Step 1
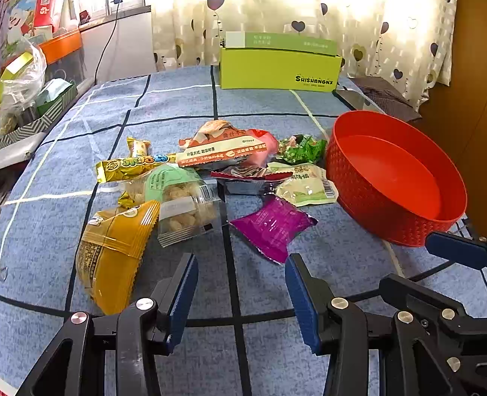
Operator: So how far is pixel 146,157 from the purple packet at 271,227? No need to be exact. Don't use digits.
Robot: fifteen centimetres
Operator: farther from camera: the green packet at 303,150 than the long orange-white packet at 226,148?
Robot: yes
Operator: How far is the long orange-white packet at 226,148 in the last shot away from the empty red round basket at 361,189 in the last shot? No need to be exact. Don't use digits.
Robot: fourteen centimetres
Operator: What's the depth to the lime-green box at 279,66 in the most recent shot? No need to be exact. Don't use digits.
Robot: forty-one centimetres
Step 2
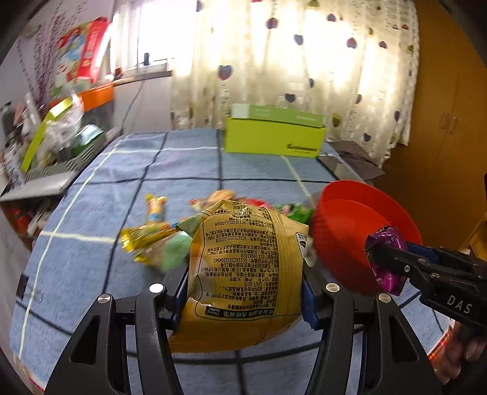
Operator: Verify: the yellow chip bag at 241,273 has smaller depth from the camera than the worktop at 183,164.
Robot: yes
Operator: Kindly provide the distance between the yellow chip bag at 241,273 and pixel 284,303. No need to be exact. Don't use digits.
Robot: three centimetres
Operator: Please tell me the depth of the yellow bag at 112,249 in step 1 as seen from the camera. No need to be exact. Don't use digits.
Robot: fourteen centimetres
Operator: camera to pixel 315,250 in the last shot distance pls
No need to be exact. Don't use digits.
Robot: twenty-five centimetres
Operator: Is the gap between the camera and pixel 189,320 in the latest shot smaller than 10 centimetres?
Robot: yes
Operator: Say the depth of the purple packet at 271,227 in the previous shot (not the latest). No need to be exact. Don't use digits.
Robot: nineteen centimetres
